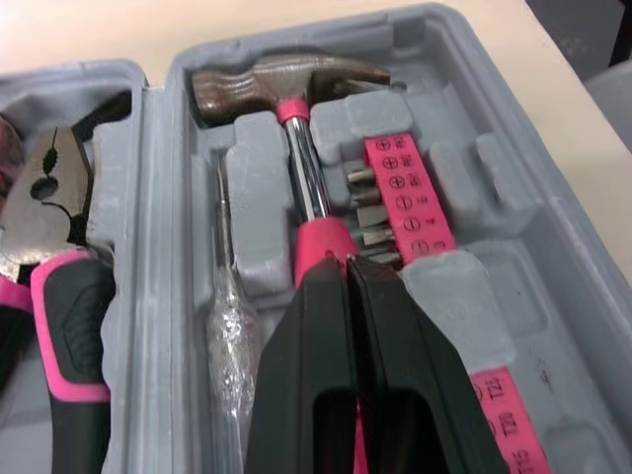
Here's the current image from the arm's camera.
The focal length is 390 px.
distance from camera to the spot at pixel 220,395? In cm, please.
Looks like 10.1 centimetres.
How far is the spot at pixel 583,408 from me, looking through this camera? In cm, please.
The spot at pixel 583,408 sits about 9.9 centimetres away.
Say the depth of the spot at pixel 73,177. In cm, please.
It's 13.6 centimetres away.
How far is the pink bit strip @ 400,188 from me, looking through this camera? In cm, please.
The pink bit strip @ 400,188 sits about 11.9 centimetres away.
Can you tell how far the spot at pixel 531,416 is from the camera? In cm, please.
Roughly 9.9 centimetres from the viewpoint.
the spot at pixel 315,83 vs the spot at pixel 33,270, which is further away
My answer is the spot at pixel 315,83.
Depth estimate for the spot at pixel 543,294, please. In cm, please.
About 11.2 centimetres.
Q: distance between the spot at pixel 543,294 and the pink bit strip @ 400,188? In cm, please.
Somewhere around 5.2 centimetres.
